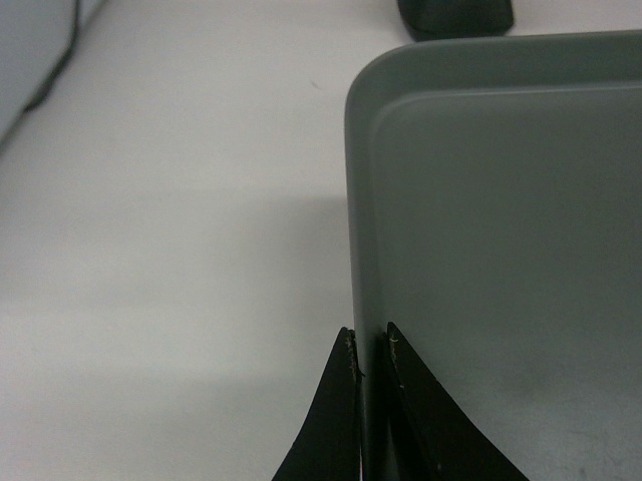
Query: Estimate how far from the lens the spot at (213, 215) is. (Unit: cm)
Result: 23.9 cm.
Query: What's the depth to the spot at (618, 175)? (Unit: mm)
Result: 128 mm.
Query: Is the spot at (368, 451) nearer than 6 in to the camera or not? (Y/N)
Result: Y.
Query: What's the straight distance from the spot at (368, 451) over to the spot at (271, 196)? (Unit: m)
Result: 0.181 m.
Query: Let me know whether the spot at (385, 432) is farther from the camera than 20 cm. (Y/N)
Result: N.
